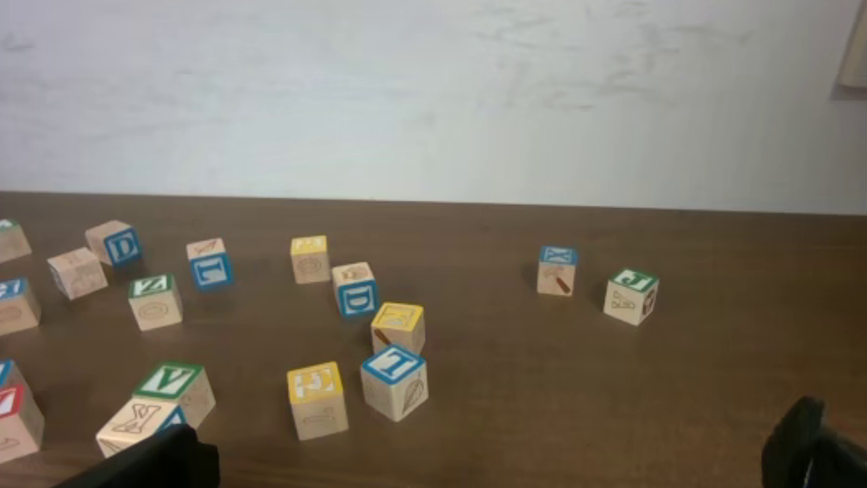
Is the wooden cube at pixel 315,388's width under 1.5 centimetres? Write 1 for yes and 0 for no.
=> 0
